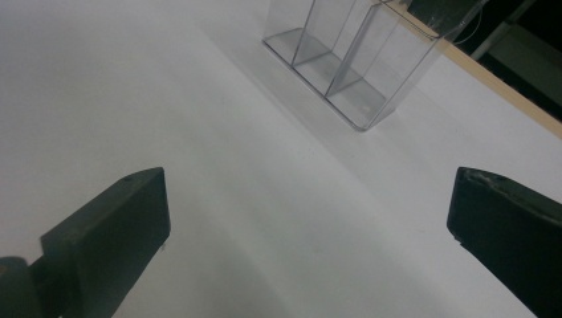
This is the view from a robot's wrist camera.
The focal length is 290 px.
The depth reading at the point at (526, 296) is 7 centimeters.
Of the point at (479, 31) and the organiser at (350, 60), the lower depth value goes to the organiser at (350, 60).
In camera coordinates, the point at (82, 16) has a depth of 22 centimeters.
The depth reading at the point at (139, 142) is 17 centimeters.
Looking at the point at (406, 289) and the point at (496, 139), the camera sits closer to the point at (406, 289).
